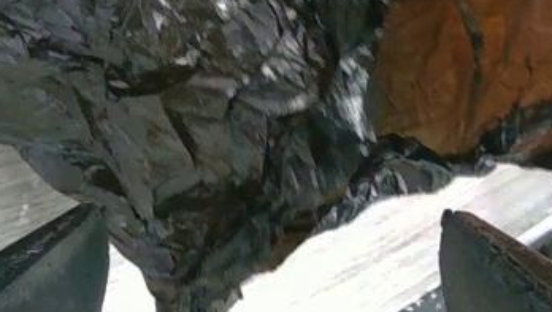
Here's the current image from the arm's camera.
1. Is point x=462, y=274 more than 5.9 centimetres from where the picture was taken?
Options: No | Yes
Yes
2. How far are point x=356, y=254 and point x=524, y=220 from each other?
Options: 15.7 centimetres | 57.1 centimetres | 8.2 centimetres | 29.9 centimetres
15.7 centimetres
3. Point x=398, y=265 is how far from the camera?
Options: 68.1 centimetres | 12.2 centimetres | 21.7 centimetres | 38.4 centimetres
38.4 centimetres
